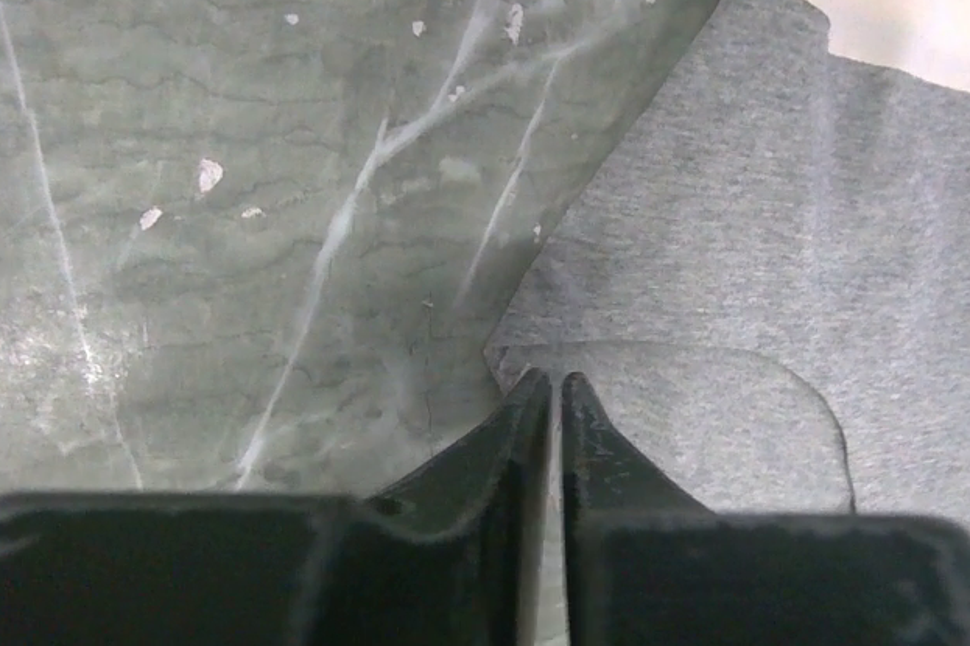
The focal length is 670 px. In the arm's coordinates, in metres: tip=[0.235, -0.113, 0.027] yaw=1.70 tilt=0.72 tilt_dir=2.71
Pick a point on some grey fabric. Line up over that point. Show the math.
Grey fabric: pixel (883, 285)
Going straight down, the gripper lands at: (525, 352)
Gap right in the picture ≈ 0.117 m
Gap up in the picture ≈ 0.006 m
Picture right, in the arm's axes = (cos(yaw), sin(yaw)) = (cos(1.70), sin(1.70)) = (-0.129, 0.992)
Picture up, in the arm's axes = (-sin(yaw), cos(yaw)) = (-0.992, -0.129)
Move = gap right * picture right + gap up * picture up = 0.117 * (-0.129, 0.992) + 0.006 * (-0.992, -0.129) = (-0.021, 0.115) m
Target = tip + move = (0.235, -0.113) + (-0.021, 0.115) = (0.214, 0.002) m
Length of the move = sqrt((-0.021)^2 + 0.115^2) = 0.117 m
Lined up before the move (within 0.02 m)? 0.117 >= 0.02, so no
